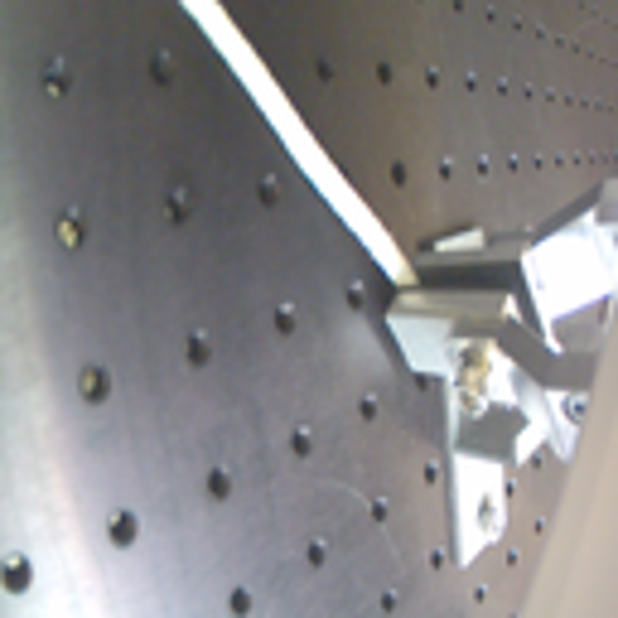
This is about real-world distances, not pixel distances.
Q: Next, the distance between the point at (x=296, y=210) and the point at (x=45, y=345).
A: Roughly 6.6 cm
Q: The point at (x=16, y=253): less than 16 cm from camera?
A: Yep
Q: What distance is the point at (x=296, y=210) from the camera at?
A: Roughly 13.0 cm
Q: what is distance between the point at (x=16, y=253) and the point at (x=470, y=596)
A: Roughly 16.8 cm
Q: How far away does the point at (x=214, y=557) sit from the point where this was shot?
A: Roughly 11.3 cm
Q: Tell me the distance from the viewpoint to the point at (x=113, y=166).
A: Roughly 10.1 cm
